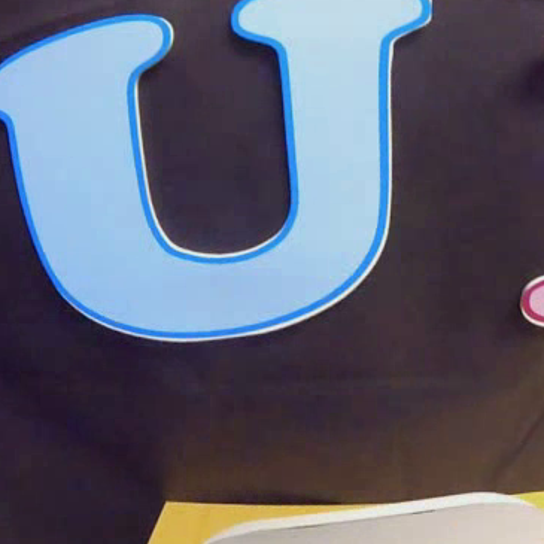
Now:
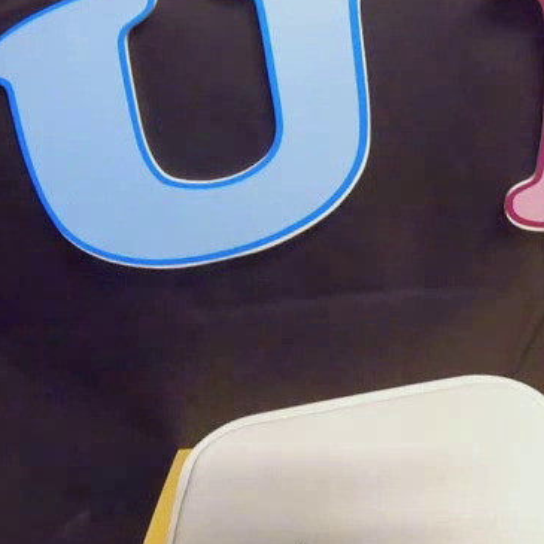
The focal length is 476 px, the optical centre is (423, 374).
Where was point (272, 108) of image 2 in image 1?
[288, 178]
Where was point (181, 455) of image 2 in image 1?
[170, 510]
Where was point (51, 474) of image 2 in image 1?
[35, 516]
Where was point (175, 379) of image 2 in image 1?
[168, 442]
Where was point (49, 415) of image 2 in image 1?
[38, 461]
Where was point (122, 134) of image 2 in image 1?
[127, 192]
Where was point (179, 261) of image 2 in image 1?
[180, 335]
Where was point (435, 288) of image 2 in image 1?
[441, 374]
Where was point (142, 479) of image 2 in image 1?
[127, 529]
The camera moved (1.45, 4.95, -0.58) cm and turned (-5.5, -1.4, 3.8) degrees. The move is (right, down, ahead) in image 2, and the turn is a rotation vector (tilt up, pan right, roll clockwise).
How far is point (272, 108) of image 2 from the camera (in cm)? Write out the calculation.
In image 1: (288, 178)
Lens distortion: too large to triangulate
Depth: about 28.6 cm
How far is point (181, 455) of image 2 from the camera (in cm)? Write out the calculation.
In image 1: (170, 510)
Lens distortion: too large to triangulate
Depth: about 56.4 cm
